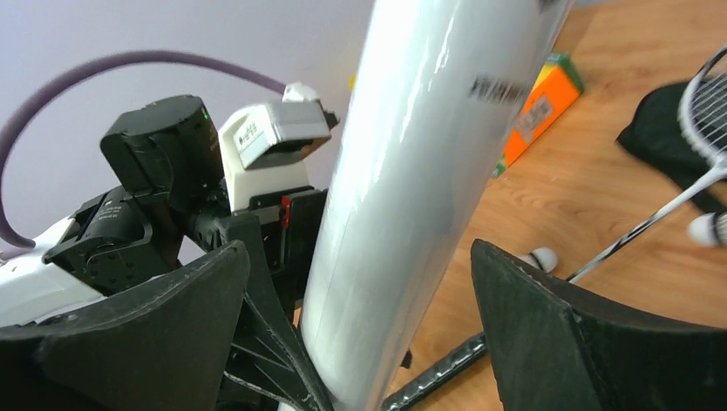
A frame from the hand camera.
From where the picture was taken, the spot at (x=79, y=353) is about six centimetres away.
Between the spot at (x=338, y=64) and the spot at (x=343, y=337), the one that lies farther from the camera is the spot at (x=338, y=64).
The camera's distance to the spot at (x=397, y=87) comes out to twelve centimetres.
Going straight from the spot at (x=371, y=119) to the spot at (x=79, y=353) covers ten centimetres.
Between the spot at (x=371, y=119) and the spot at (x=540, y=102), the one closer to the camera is the spot at (x=371, y=119).
